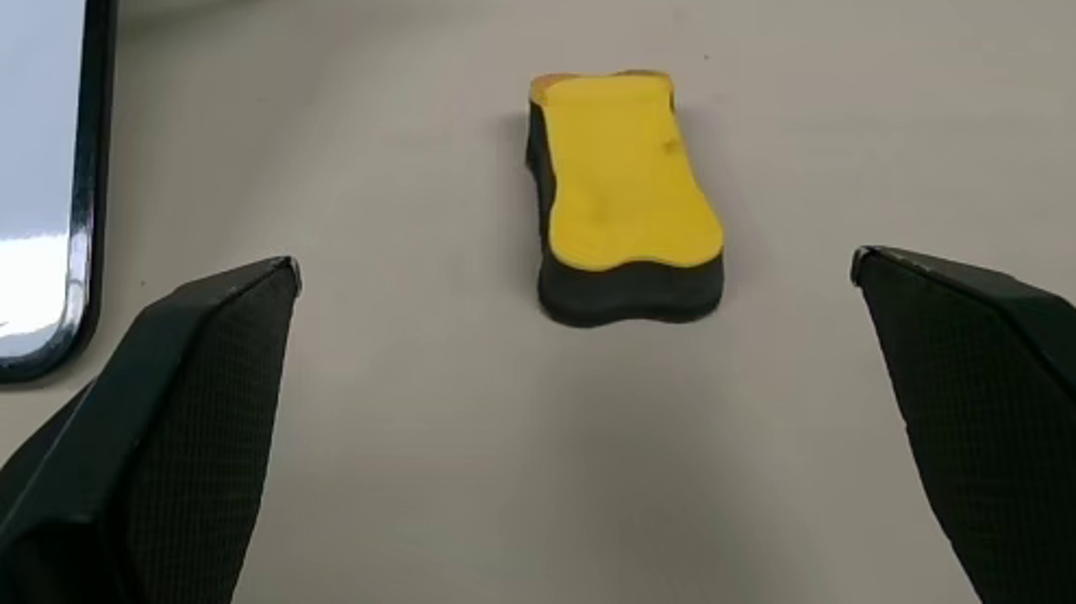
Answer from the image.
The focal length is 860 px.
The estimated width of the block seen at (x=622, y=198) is 35 millimeters.
